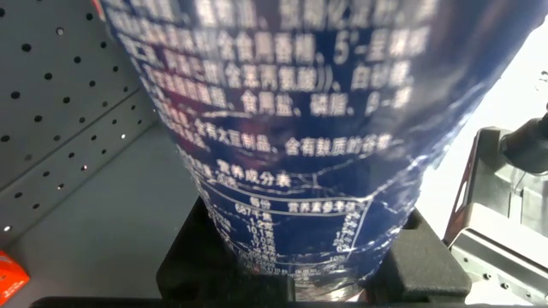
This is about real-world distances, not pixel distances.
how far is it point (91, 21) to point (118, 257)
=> 198 mm
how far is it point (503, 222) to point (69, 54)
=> 574 mm
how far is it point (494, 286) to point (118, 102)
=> 535 mm
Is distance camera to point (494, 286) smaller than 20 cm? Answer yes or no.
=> no
